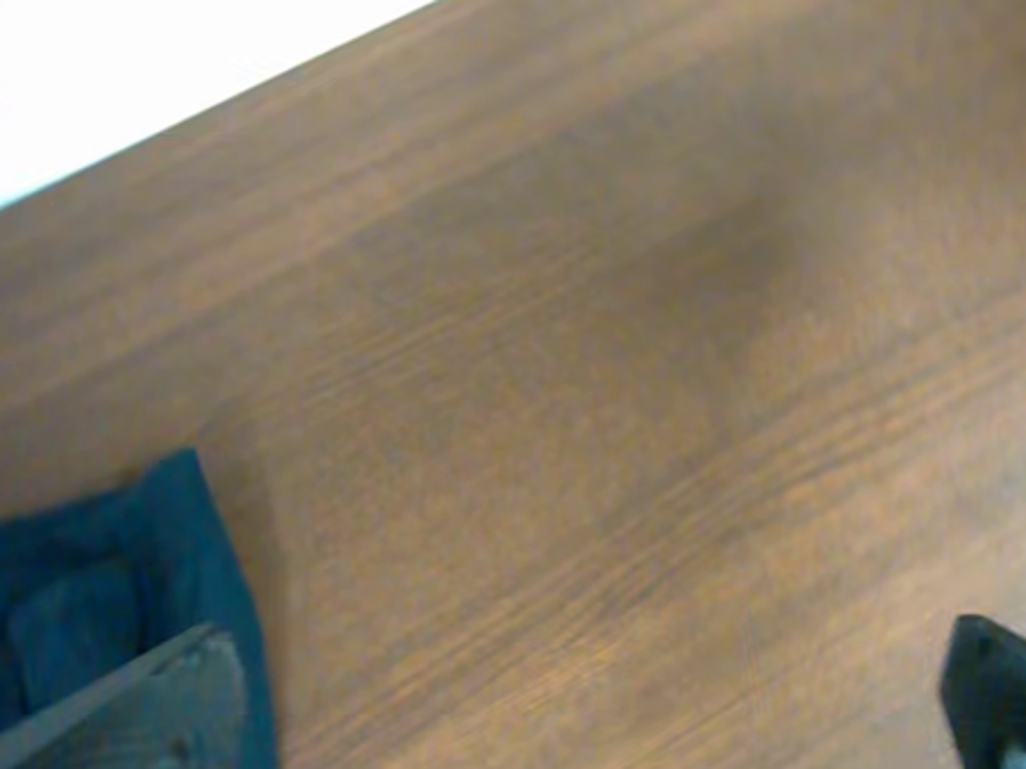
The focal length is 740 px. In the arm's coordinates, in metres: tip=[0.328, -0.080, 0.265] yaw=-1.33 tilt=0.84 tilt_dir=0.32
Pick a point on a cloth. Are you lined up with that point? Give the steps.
Cloth: pixel (12, 610)
Going straight down, the gripper lands at: (644, 681)
Gap right in the picture ≈ -0.287 m
Gap up in the picture ≈ 0.025 m
Picture right, in the arm's axes = (cos(yaw), sin(yaw)) = (cos(-1.33), sin(-1.33)) = (0.238, -0.971)
Picture up, in the arm's axes = (-sin(yaw), cos(yaw)) = (0.971, 0.238)
Move = gap right * picture right + gap up * picture up = -0.287 * (0.238, -0.971) + 0.025 * (0.971, 0.238) = (-0.044, 0.285) m
New position = tip + move = (0.328, -0.080) + (-0.044, 0.285) = (0.284, 0.205) m
Length of the move = sqrt((-0.044)^2 + 0.285^2) = 0.288 m
Lined up (within 0.02 m)? 0.288 >= 0.02, so no
